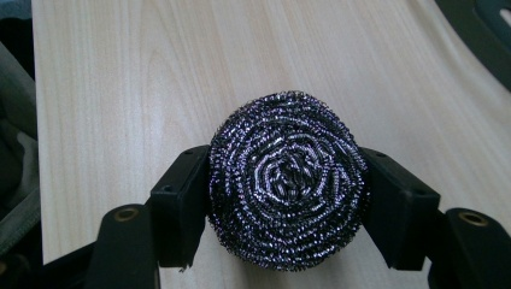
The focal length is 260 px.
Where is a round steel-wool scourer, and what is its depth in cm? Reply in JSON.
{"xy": [289, 194], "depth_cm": 7.1}
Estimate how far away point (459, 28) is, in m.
0.143
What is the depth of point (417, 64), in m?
0.141
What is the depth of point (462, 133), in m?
0.130
